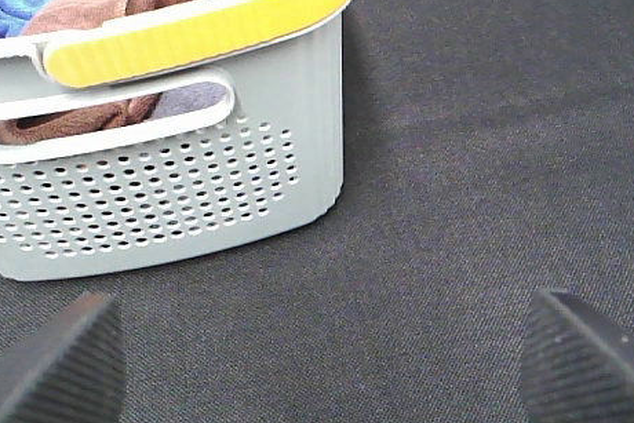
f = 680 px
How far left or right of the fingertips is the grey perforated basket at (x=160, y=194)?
3.3 inches to the left

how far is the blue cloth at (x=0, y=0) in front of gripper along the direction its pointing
approx. 15.1 inches

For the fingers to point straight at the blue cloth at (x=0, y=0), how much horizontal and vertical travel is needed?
8.5 inches to the left, 0.4 inches up

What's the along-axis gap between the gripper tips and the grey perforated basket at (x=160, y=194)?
approx. 9.4 inches

